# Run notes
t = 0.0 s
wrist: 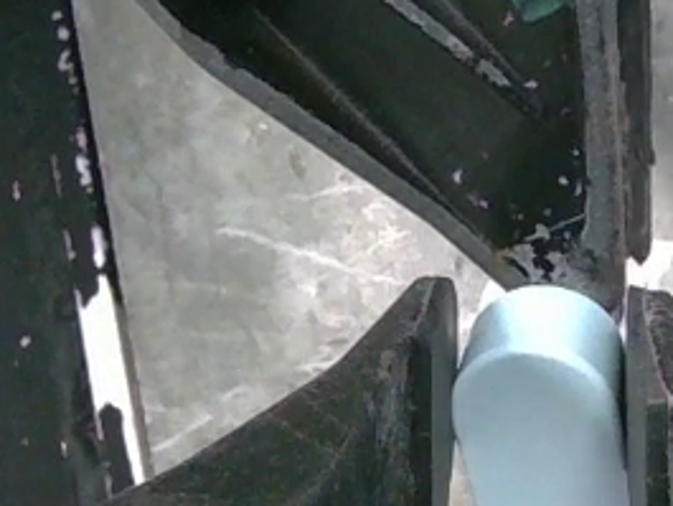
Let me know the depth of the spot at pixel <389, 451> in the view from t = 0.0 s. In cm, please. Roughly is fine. 10
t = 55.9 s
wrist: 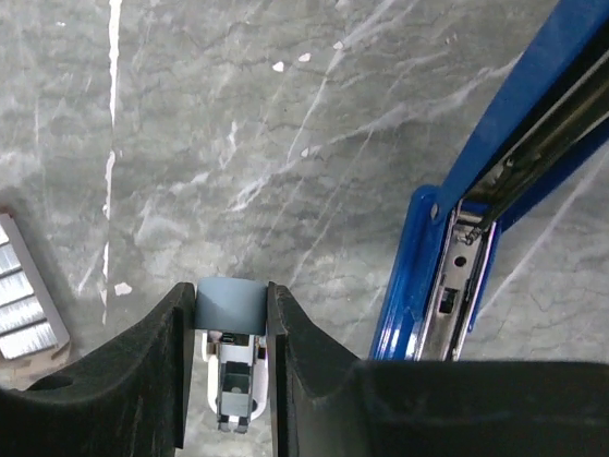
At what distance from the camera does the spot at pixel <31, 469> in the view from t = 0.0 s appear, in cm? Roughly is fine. 31
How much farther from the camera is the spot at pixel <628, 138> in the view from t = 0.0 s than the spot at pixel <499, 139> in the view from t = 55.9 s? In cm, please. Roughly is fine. 3
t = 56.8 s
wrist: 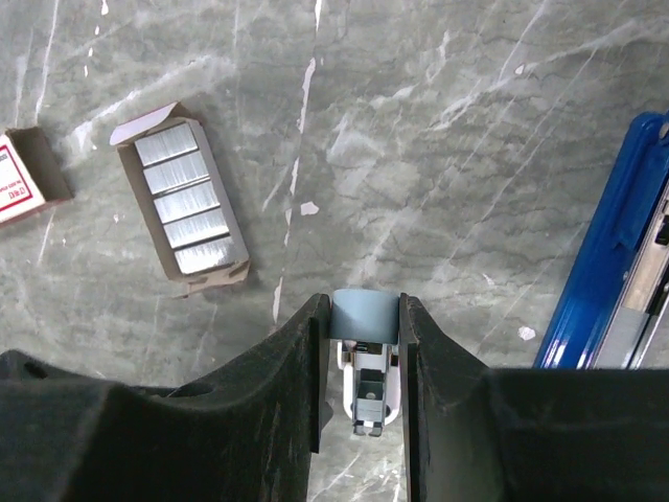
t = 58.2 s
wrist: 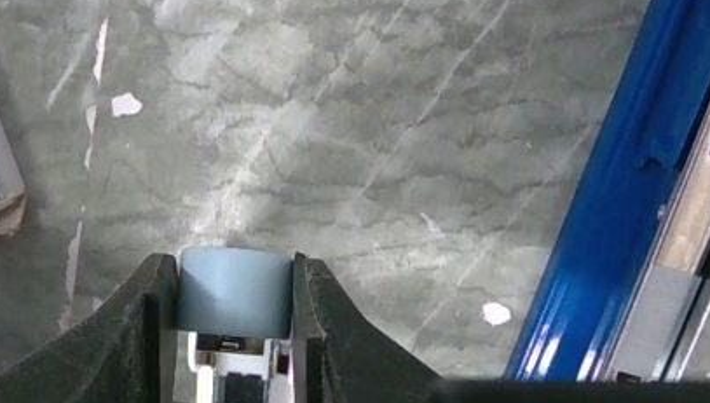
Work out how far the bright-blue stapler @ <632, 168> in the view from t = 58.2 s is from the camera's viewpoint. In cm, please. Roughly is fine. 18
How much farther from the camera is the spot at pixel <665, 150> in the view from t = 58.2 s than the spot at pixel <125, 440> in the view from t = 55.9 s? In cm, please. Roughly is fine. 10
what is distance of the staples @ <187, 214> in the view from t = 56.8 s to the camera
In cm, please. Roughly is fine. 22
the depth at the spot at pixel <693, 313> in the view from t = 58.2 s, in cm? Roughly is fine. 17
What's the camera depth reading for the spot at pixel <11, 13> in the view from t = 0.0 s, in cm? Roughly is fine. 33
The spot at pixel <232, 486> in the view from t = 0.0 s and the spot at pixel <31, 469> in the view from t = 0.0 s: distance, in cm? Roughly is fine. 24
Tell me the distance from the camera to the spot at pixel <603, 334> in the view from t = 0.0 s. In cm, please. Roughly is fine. 14
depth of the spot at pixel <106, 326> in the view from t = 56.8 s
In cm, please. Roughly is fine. 27
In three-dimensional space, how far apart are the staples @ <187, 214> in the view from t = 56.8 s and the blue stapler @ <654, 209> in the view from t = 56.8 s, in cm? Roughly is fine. 20
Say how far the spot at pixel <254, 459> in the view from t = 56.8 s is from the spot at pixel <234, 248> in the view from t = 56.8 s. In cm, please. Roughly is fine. 16
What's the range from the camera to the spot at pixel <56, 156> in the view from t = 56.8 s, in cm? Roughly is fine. 25
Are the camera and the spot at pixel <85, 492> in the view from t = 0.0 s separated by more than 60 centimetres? no
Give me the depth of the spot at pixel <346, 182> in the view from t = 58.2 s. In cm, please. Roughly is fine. 20
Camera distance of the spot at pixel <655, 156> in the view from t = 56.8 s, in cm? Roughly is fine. 14
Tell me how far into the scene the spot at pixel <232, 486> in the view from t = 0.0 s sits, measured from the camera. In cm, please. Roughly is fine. 9
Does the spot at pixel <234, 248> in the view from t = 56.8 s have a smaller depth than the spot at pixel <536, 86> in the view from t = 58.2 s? no
